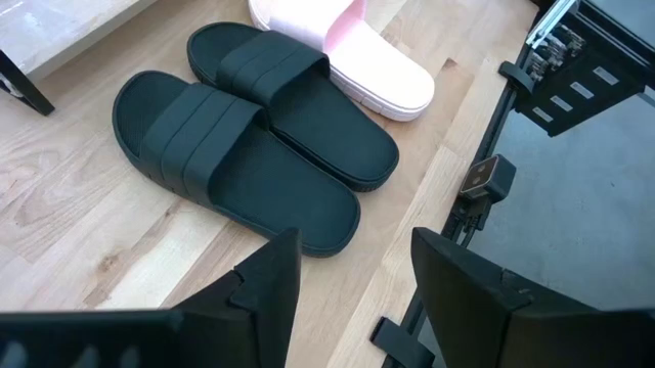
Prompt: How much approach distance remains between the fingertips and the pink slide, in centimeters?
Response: roughly 29.0 cm

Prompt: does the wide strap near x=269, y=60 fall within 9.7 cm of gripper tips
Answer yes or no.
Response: no

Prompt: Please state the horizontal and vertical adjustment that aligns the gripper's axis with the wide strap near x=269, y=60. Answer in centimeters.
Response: left: 6.5 cm, up: 6.1 cm

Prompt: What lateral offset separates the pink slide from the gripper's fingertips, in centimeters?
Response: right: 4.3 cm

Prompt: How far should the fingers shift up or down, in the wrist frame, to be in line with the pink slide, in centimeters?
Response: up: 4.6 cm

